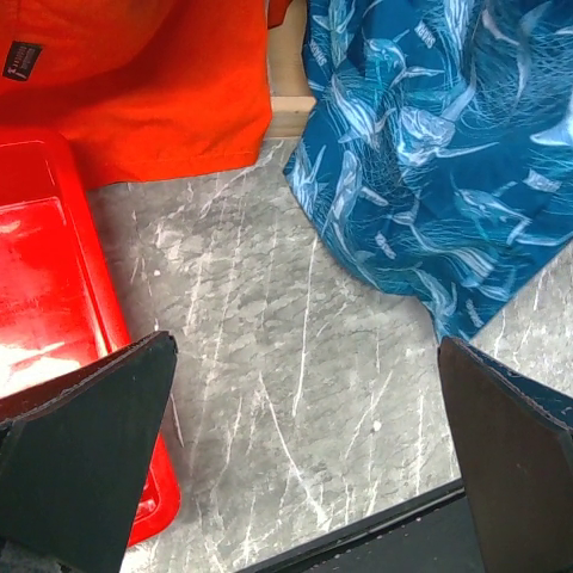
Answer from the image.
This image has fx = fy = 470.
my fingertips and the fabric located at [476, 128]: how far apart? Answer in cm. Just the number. 20
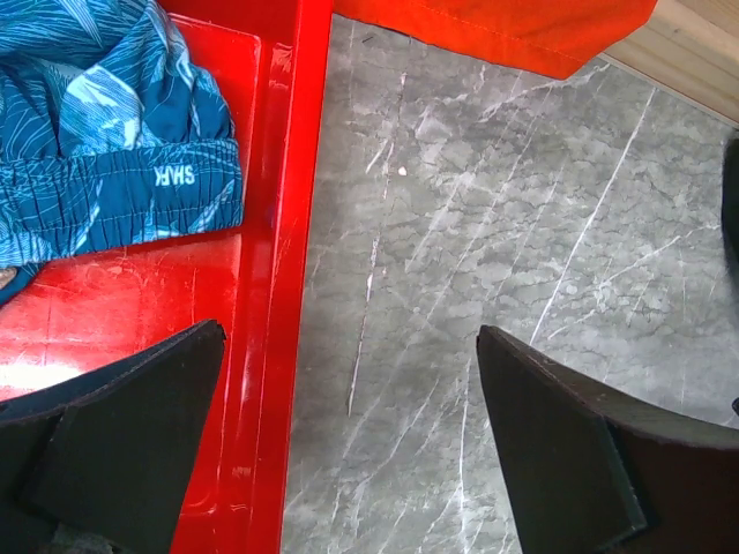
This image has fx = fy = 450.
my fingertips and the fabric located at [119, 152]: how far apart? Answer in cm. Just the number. 13
